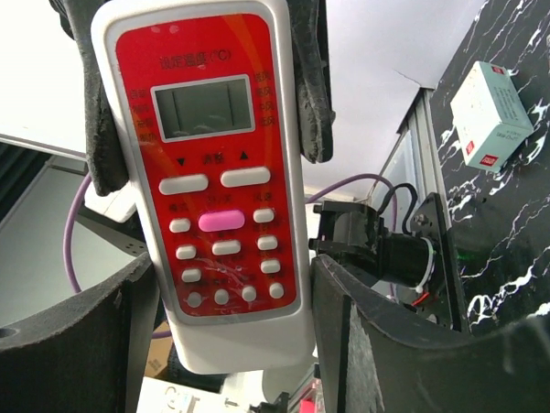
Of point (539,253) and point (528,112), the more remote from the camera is point (528,112).
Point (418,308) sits 48.9 cm from the camera.
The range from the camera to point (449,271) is 45.0 cm.
